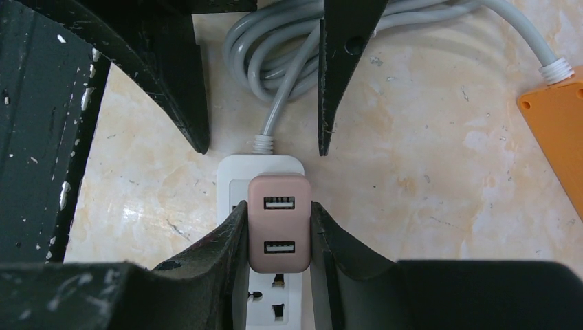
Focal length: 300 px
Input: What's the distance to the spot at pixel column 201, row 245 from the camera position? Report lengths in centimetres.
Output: That's 8.9 cm.
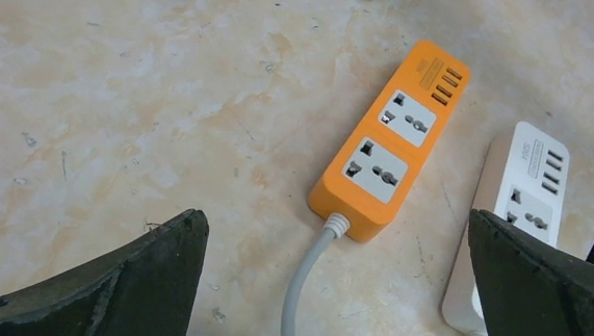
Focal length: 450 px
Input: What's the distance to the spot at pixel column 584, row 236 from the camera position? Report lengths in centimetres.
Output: That's 32.5 cm.
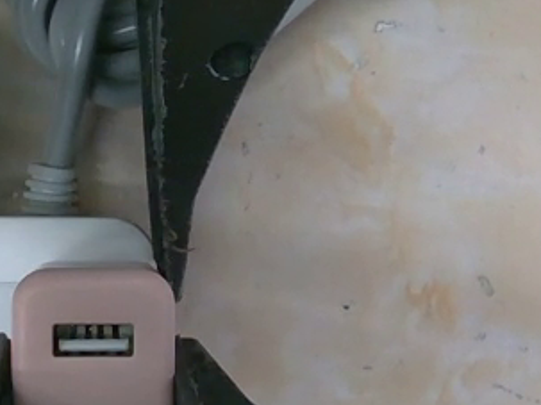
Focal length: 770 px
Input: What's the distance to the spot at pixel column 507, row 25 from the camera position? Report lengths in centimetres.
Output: That's 21.3 cm.
